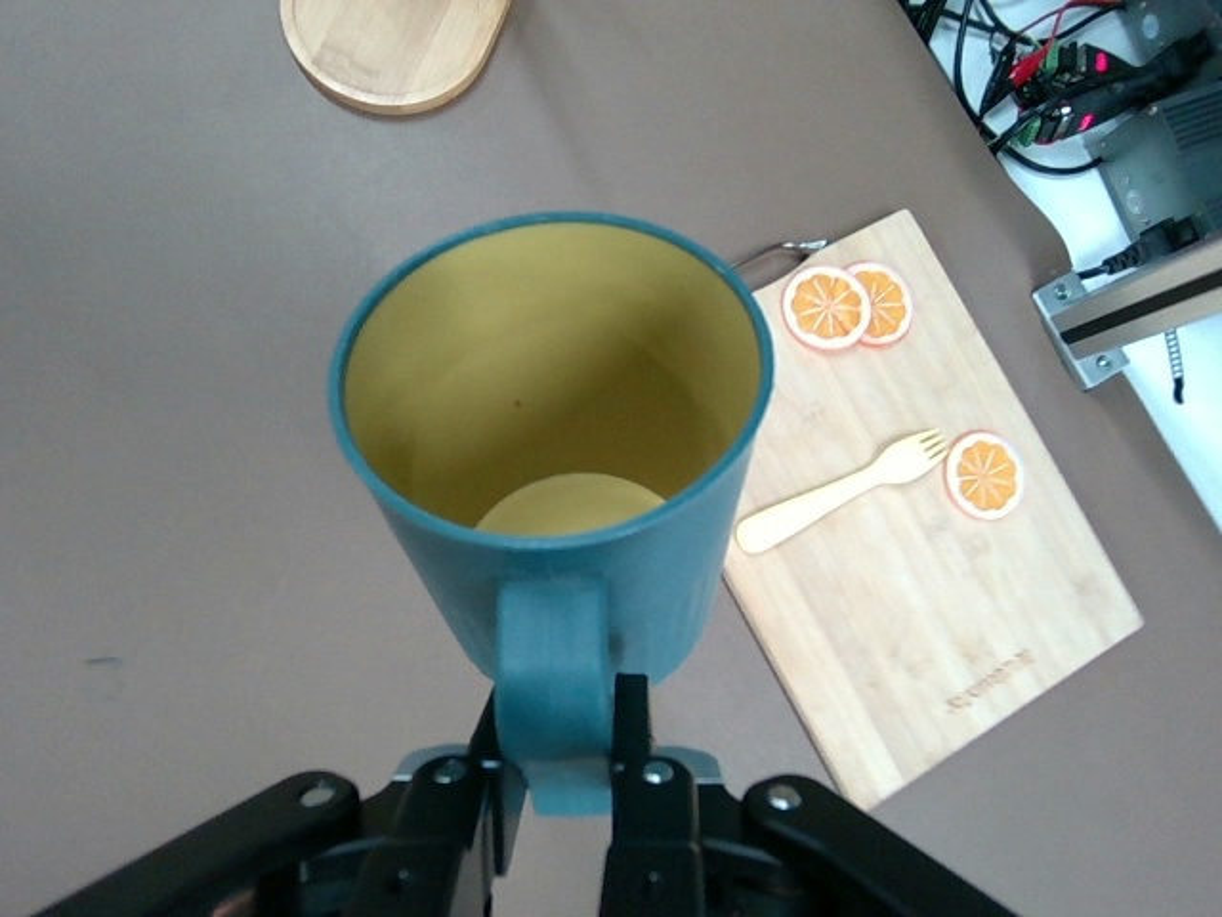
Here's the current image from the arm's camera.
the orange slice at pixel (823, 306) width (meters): 0.060
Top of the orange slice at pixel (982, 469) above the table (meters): 0.017
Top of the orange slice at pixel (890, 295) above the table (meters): 0.021
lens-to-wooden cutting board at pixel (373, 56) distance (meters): 0.484
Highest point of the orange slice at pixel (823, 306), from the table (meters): 0.022
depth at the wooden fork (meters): 0.490
